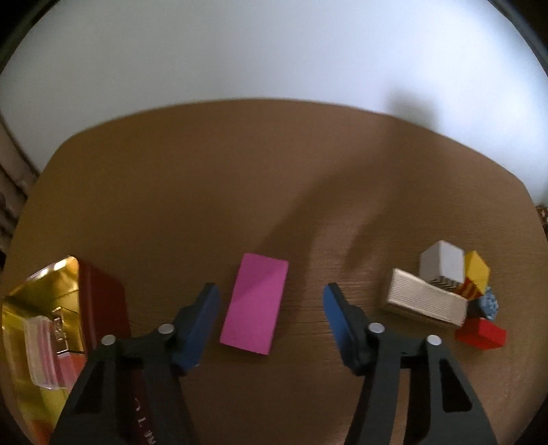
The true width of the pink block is 0.035 m.
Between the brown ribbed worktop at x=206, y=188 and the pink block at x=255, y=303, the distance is 0.127 m.
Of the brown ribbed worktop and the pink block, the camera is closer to the pink block.
